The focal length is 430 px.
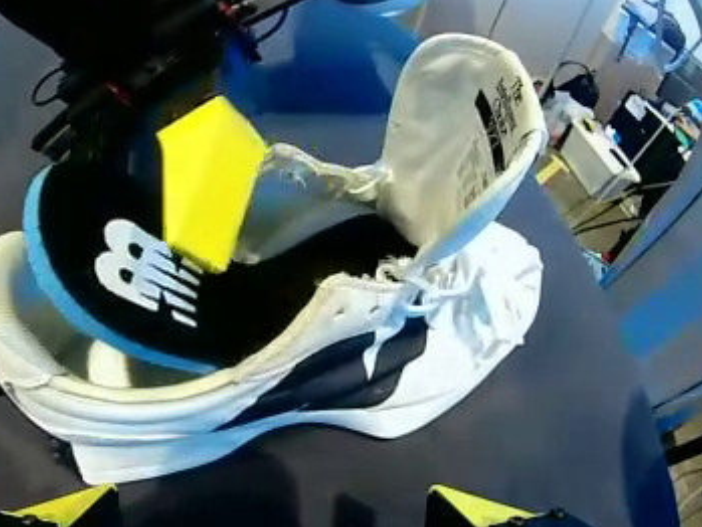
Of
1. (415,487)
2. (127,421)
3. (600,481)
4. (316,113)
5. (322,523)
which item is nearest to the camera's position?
(127,421)

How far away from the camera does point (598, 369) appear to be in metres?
0.29

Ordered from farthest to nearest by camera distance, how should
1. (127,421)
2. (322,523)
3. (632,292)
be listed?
(632,292) > (322,523) > (127,421)

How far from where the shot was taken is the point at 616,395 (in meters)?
0.28

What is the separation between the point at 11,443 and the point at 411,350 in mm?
206

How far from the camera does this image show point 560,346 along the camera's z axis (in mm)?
286

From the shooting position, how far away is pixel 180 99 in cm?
10.8

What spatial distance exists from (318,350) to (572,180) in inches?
91.53

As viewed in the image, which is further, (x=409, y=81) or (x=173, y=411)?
(x=409, y=81)

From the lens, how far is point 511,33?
6.980 feet

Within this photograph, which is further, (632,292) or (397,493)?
(632,292)

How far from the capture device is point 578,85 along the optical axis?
2.08 metres

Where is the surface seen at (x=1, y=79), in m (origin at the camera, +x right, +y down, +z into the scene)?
(-0.383, -0.240, 0.336)

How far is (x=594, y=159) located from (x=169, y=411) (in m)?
2.30

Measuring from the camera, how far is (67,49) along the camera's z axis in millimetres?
128

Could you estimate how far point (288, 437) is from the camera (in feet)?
0.65

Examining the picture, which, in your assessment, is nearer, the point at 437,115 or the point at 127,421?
the point at 127,421

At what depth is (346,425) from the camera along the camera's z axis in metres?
0.20

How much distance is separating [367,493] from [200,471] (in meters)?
0.09

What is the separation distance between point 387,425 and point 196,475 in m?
0.10

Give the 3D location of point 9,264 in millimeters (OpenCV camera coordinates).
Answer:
(-99, -4, 96)

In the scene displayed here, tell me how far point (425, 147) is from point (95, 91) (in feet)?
0.43

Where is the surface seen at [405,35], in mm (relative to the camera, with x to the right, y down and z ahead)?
(95, -349, 581)
